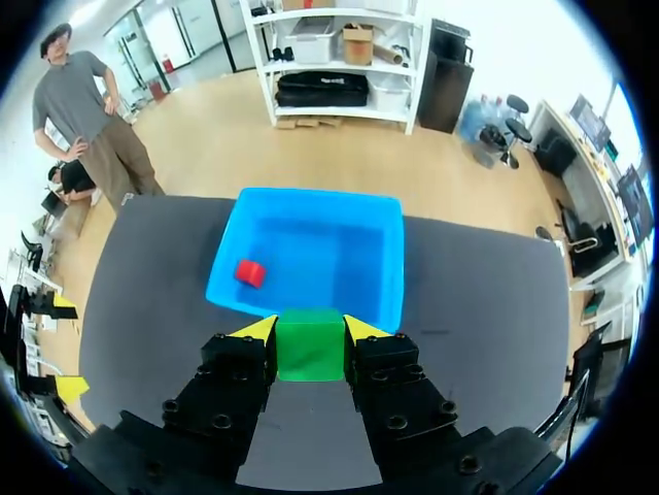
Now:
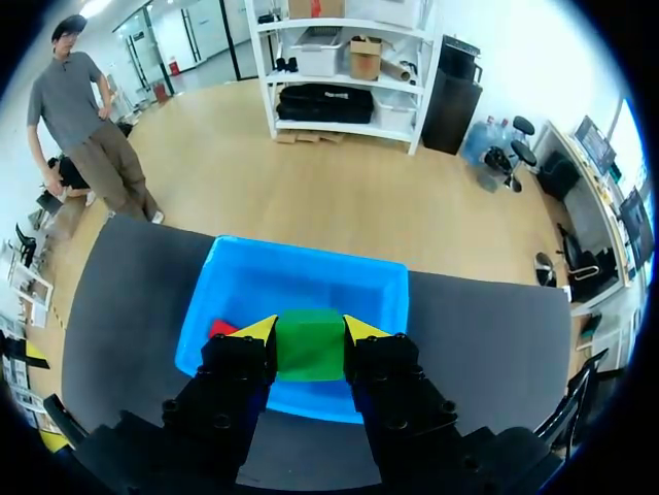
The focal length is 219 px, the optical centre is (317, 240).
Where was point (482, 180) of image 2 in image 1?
[479, 157]
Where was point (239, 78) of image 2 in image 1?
[235, 71]
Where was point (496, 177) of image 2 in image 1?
[493, 154]
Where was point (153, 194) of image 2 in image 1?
[162, 185]
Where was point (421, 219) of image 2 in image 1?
[421, 194]
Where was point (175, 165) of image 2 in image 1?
[178, 157]
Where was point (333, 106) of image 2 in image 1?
[329, 92]
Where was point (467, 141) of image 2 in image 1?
[463, 120]
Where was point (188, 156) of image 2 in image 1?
[191, 148]
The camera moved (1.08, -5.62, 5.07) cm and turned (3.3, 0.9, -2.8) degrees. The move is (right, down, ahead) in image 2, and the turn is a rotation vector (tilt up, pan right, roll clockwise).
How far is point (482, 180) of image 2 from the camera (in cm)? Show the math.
Match in image 1: (479, 157)
Lens distortion: too large to triangulate
Depth ≈ 132.9 cm
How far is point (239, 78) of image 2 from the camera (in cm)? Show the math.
Match in image 1: (235, 71)
Lens distortion: too large to triangulate
Depth ≈ 251.0 cm
